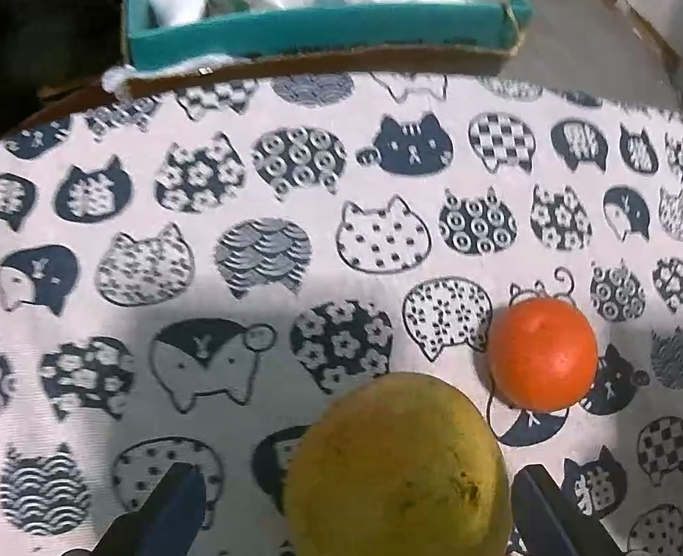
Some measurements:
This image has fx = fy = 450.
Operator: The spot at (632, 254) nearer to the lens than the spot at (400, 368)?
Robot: Nope
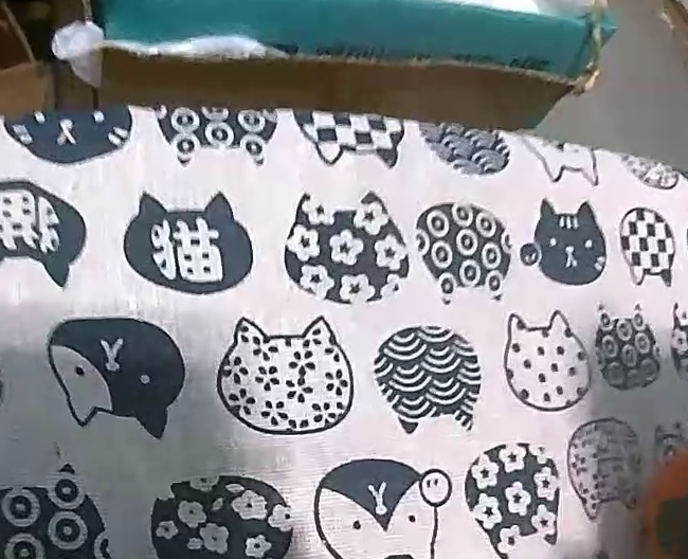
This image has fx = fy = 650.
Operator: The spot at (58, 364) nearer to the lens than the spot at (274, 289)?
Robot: Yep
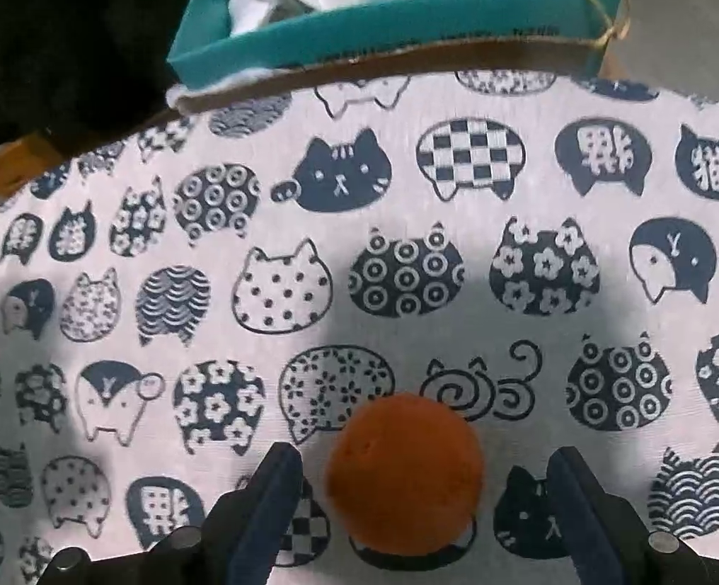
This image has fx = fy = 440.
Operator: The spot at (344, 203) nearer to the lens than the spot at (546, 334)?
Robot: Nope
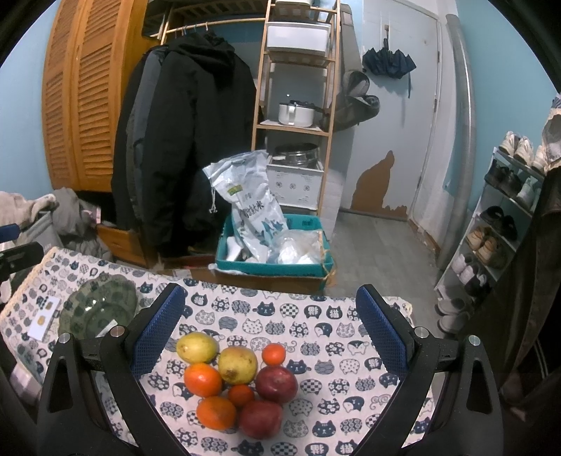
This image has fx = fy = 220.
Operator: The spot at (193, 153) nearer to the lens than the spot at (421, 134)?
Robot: Yep
